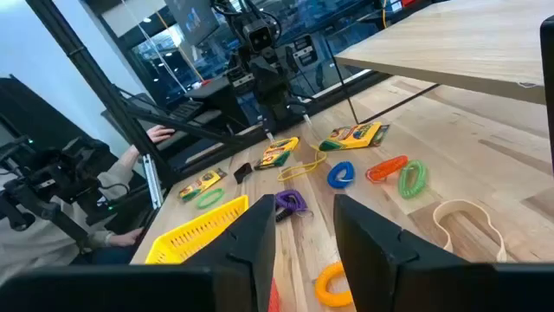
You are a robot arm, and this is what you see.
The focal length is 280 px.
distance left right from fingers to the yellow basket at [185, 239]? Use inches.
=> left by 6.2
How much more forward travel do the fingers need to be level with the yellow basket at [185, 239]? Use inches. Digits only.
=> 9.5
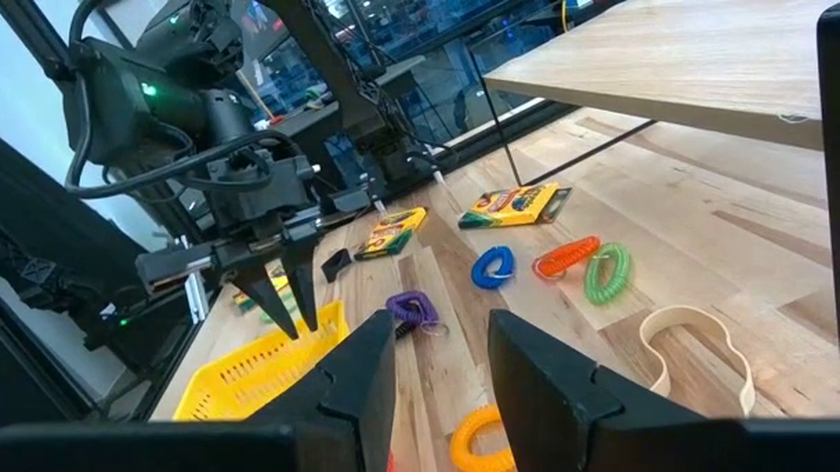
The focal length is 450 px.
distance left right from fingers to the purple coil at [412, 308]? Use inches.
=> left by 0.4
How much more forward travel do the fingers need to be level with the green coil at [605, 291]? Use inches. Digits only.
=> 7.8
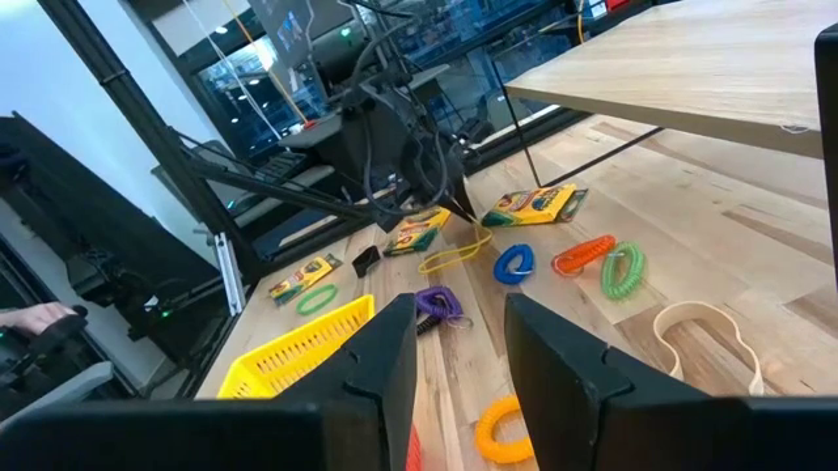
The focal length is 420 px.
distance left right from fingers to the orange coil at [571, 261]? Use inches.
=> right by 4.5
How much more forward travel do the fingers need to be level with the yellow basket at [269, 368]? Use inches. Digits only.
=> 9.4
